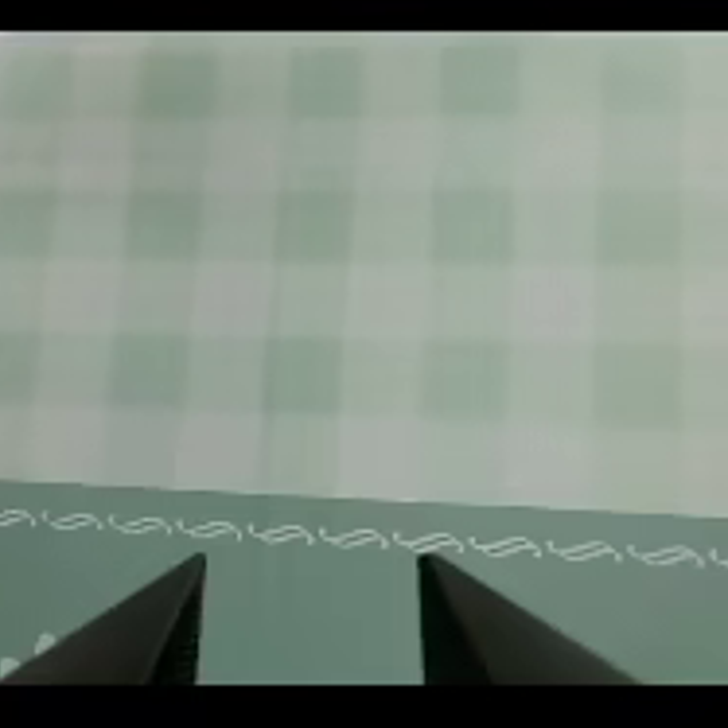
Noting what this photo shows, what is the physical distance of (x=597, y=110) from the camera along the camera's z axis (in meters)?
0.458

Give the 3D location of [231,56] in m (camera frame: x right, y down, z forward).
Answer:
(-0.071, -0.164, 0.481)

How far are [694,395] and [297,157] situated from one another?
0.745 feet

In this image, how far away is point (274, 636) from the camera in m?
0.413

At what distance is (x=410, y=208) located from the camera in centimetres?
45.6

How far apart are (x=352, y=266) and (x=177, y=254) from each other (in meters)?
0.092

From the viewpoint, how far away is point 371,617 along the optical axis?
0.411 meters

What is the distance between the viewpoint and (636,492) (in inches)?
16.40

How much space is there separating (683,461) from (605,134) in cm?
16.4

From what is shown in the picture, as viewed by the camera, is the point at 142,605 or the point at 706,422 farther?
the point at 706,422

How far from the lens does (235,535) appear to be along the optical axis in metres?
0.427

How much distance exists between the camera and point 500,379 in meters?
0.434

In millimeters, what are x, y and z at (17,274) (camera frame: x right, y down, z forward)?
(-184, -48, 466)

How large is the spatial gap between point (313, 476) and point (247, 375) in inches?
2.42

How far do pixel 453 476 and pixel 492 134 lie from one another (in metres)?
0.174

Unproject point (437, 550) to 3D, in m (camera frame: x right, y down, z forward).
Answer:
(0.035, 0.088, 0.417)

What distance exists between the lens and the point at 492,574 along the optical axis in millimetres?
412

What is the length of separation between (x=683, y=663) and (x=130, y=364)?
29.5 centimetres

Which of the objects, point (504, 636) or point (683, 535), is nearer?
point (504, 636)

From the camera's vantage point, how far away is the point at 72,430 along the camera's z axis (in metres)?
0.445
